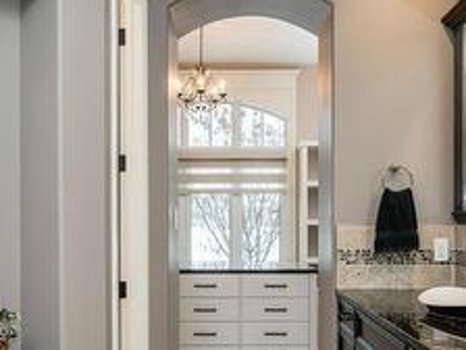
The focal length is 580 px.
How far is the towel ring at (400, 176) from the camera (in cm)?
317.6
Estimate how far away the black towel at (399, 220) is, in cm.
308.6
